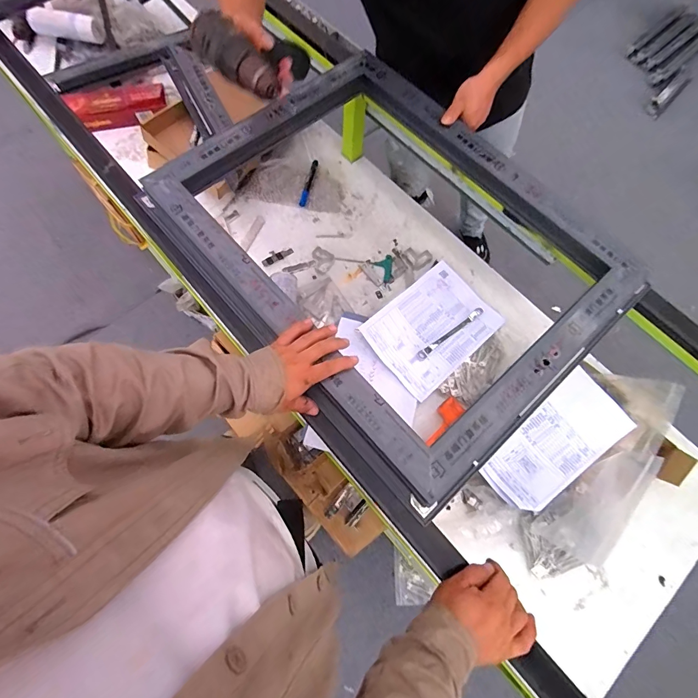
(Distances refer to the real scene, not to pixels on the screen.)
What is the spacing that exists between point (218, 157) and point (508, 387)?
0.625m

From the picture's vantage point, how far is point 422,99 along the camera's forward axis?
2.462 feet

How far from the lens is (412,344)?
856mm

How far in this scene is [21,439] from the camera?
0.804ft

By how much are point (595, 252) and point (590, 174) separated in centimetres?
163.4

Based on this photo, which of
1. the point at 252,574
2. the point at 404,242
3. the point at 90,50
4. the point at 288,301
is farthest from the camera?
the point at 90,50

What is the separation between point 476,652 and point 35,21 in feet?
5.881

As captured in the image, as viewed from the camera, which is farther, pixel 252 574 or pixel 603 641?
pixel 603 641

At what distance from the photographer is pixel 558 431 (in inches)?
29.84

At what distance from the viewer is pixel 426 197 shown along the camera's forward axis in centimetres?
125.1

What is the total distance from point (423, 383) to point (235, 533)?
568 mm

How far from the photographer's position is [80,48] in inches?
46.17

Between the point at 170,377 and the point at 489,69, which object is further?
the point at 489,69

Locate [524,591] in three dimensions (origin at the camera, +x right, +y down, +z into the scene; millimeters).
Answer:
(336, 465, 734)

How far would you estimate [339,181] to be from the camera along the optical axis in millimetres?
1023

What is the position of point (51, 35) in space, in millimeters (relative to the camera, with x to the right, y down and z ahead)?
(-894, -942, 1152)

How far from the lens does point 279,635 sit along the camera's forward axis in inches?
11.44

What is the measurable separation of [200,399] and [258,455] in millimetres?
814

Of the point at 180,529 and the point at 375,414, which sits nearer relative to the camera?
the point at 180,529

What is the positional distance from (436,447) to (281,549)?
24.6 cm

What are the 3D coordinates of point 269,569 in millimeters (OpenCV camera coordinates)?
(-70, 195, 339)

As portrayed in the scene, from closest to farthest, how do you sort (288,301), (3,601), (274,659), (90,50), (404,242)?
(3,601) → (274,659) → (288,301) → (404,242) → (90,50)

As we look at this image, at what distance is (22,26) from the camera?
112.5 centimetres
